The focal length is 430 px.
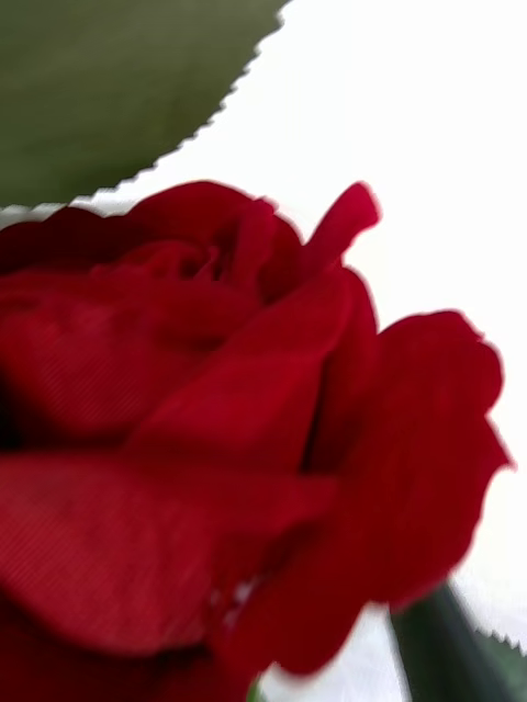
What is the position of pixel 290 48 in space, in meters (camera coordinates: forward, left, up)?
(0.089, -0.007, 0.063)

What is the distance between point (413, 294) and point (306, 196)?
33 mm

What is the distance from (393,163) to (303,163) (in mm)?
20

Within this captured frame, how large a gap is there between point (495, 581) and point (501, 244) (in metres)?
0.090

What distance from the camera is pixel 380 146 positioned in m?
0.094

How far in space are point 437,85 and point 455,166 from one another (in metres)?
0.017

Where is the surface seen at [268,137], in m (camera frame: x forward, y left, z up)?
(0.093, -0.002, 0.047)

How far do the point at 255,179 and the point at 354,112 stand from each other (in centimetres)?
2.5

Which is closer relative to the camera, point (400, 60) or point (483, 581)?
point (400, 60)

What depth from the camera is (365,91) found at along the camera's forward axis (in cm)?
9.1

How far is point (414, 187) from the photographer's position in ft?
0.314

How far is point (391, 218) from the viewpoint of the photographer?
9.7cm

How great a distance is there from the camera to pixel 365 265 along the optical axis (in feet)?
0.325

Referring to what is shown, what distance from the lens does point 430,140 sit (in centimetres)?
9.4

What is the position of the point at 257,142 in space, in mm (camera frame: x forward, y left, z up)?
(93, 0, 46)

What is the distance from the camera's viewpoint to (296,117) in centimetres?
9.2

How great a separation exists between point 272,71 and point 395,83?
2.6 centimetres

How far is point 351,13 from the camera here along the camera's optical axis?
88 mm

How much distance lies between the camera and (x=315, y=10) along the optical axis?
8.7cm

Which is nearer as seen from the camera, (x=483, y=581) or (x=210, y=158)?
(x=210, y=158)
